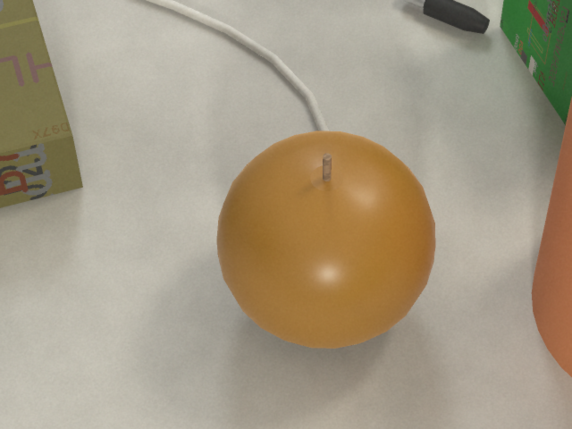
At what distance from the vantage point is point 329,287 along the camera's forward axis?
43.8 cm

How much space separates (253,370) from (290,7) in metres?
0.158

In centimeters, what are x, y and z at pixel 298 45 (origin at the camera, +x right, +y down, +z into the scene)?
(0.4, -6.2, 55.9)

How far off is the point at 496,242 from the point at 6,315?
0.535ft

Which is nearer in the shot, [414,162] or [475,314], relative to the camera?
[475,314]

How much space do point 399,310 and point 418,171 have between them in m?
0.083

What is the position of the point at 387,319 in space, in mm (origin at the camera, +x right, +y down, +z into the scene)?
(30, 31, 453)

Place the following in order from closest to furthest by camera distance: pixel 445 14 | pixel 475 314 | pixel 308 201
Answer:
1. pixel 308 201
2. pixel 475 314
3. pixel 445 14

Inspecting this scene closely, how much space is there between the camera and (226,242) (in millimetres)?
454

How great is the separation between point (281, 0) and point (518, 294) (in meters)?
0.154

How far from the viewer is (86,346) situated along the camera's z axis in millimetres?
484

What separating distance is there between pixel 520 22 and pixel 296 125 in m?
0.089

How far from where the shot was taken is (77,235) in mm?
509

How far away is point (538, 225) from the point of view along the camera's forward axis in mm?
509

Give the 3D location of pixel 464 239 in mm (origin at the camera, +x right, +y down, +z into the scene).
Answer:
(60, 9, 506)

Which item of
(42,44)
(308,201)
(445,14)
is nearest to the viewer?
(308,201)

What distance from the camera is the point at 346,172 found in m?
0.445

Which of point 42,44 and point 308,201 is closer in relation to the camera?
point 308,201

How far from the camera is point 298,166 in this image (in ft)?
1.469

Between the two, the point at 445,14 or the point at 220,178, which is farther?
the point at 445,14

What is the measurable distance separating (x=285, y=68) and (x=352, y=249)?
0.130 metres

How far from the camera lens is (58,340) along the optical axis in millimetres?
485

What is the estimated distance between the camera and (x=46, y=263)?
50.3cm
